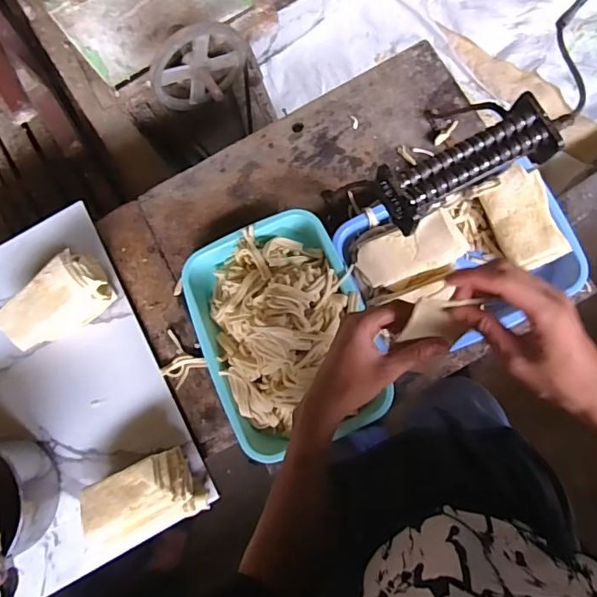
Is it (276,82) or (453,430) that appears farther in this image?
(276,82)

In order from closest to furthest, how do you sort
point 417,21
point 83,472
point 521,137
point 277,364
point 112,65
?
point 521,137, point 277,364, point 83,472, point 112,65, point 417,21

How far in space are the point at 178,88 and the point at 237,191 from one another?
0.410 m

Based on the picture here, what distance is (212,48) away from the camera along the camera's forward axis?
0.979 metres

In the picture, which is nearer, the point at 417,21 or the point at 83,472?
the point at 83,472

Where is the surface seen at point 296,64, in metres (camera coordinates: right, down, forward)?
(-0.005, -0.815, 1.632)

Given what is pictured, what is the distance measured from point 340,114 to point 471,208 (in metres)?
0.252

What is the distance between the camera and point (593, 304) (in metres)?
1.576

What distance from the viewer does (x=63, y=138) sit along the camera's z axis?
3.838ft

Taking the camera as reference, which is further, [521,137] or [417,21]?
[417,21]

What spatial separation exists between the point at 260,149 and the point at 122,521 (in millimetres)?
547

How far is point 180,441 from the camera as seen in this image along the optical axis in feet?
2.271

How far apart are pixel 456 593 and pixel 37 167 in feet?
4.174

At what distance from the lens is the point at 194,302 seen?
690mm

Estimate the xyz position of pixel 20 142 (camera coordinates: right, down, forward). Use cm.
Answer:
(-69.7, -39.6, 122.9)

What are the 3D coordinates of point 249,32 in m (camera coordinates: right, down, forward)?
(-0.102, -0.561, 0.987)

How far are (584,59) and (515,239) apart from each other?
4.330 ft

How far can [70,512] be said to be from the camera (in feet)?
2.302

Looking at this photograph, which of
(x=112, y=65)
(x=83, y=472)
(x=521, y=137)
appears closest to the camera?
(x=521, y=137)

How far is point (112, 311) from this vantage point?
2.387ft

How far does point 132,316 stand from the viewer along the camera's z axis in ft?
2.384

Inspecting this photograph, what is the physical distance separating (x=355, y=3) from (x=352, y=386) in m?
1.570

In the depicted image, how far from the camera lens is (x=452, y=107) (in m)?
0.719
